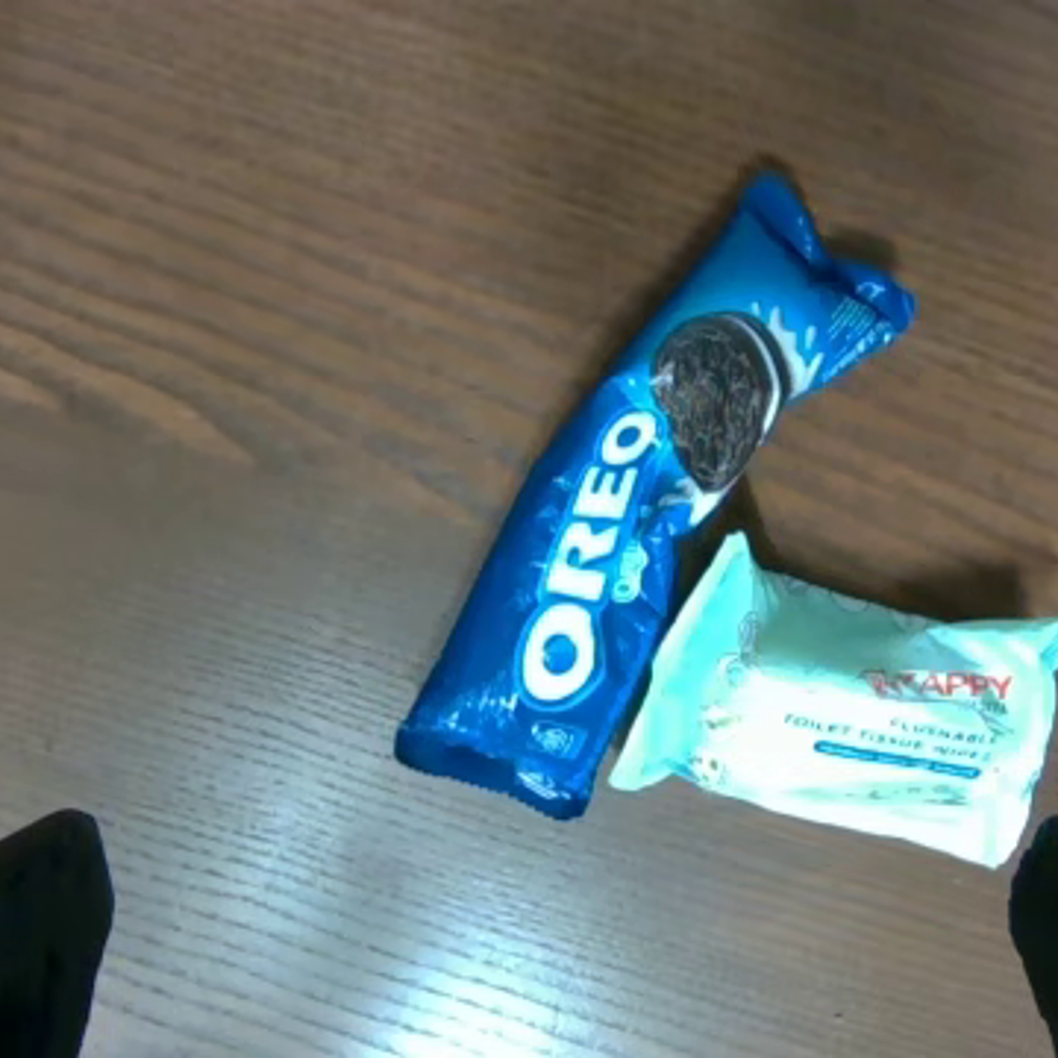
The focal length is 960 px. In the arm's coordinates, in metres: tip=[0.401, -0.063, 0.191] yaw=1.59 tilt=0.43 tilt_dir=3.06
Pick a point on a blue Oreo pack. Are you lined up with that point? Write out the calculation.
Blue Oreo pack: pixel (780, 312)
Where the gripper would land: (527, 631)
Error right in the image ≈ 0.069 m
Error up in the image ≈ 0.089 m
Image right, in the arm's axes = (cos(yaw), sin(yaw)) = (cos(1.59), sin(1.59)) = (-0.019, 1.000)
Image up, in the arm's axes = (-sin(yaw), cos(yaw)) = (-1.000, -0.019)
Move = error right · image right + error up · image up = 0.069 · (-0.019, 1.000) + 0.089 · (-1.000, -0.019) = (-0.090, 0.067) m
Target = tip + move = (0.401, -0.063) + (-0.090, 0.067) = (0.311, 0.004) m
Length of the move = √((-0.090)² + 0.067²) = 0.112 m
Lined up (within 0.02 m)? 0.112 ≥ 0.02, so no
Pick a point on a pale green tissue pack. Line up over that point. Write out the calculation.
Pale green tissue pack: pixel (839, 709)
Where the gripper would land: (527, 631)
Error right in the image ≈ 0.086 m
Error up in the image ≈ -0.020 m
Image right, in the arm's axes = (cos(yaw), sin(yaw)) = (cos(1.59), sin(1.59)) = (-0.019, 1.000)
Image up, in the arm's axes = (-sin(yaw), cos(yaw)) = (-1.000, -0.019)
Move = error right · image right + error up · image up = 0.086 · (-0.019, 1.000) + (-0.020) · (-1.000, -0.019) = (0.018, 0.086) m
Target = tip + move = (0.401, -0.063) + (0.018, 0.086) = (0.419, 0.023) m
Length of the move = √(0.018² + 0.086²) = 0.088 m
Lined up before moving (within 0.02 m)? 0.088 ≥ 0.02, so no
